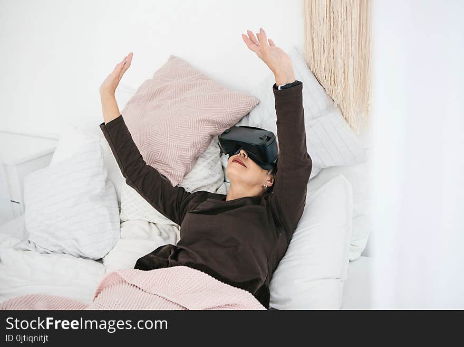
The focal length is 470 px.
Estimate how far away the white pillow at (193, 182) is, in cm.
144.2
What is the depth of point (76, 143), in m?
1.584
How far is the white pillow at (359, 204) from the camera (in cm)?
135.4
